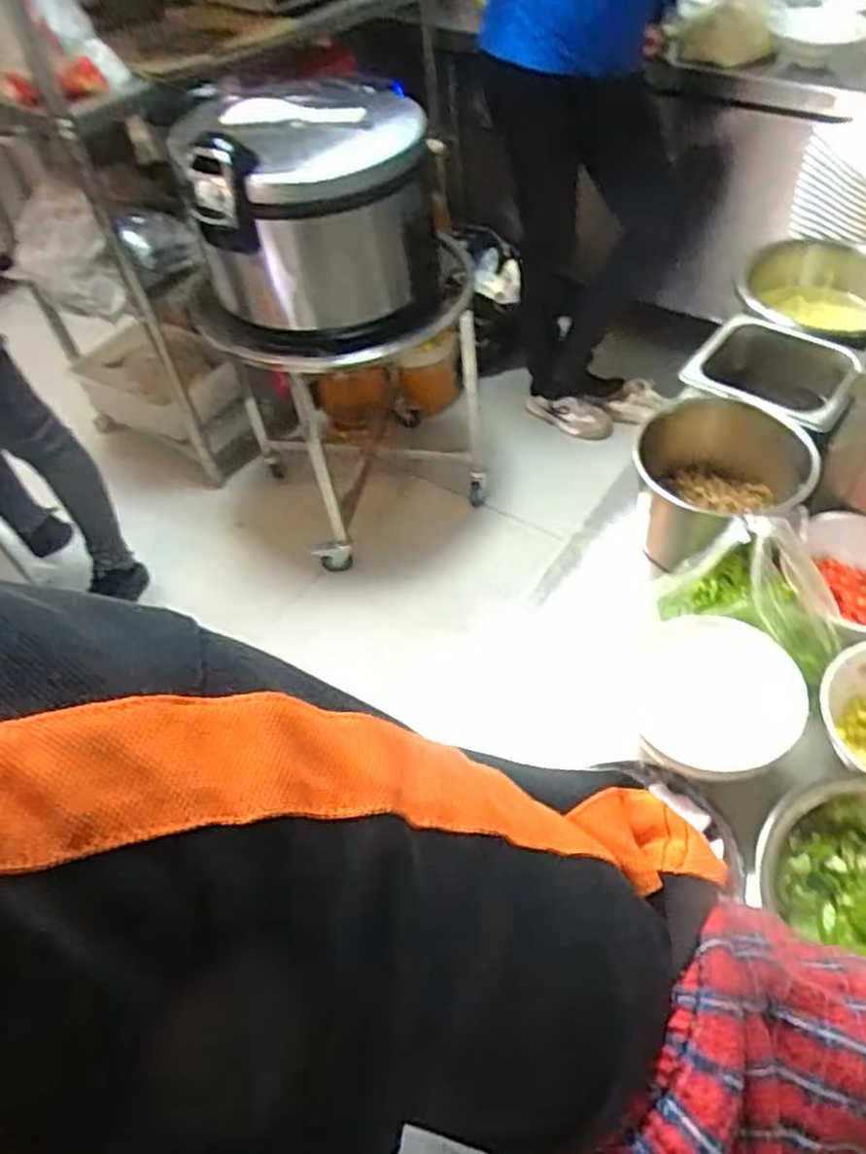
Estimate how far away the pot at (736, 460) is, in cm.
82.1
